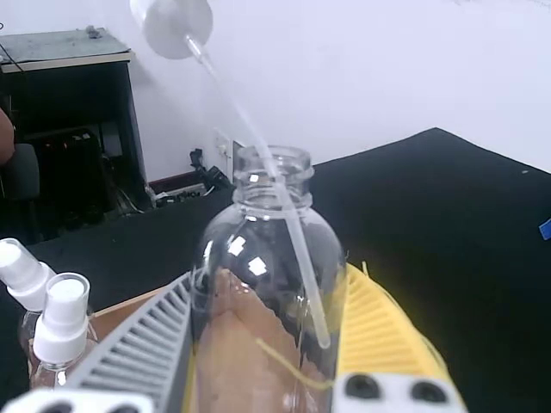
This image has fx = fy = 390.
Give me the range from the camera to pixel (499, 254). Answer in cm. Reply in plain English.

The distance between the lens and pixel (499, 254) is 44.8 centimeters.

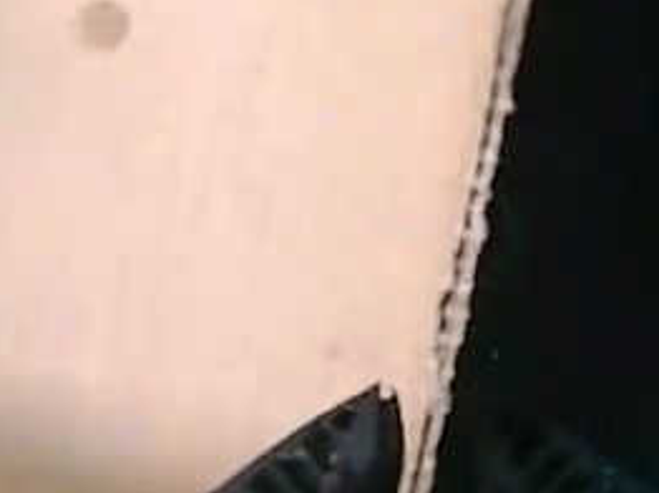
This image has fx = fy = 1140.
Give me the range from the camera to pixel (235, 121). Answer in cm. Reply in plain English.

The distance between the lens and pixel (235, 121) is 15.9 centimeters.

